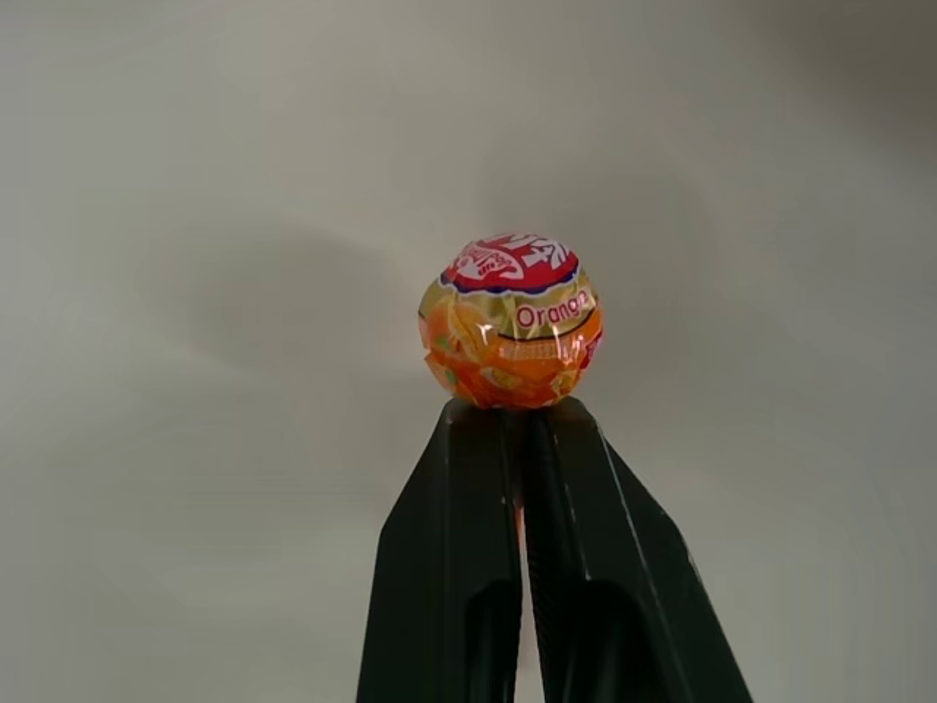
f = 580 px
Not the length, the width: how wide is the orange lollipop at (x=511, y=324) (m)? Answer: 0.027 m.
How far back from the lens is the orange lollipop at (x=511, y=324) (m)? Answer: 0.079 m.
